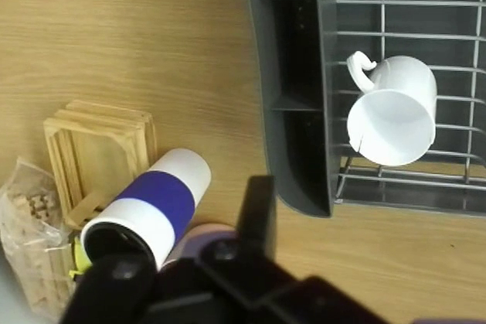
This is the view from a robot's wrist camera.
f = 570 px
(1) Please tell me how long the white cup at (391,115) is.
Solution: approximately 9.7 cm
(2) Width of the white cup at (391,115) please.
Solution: approximately 6.9 cm
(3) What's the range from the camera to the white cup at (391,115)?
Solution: approximately 47.4 cm
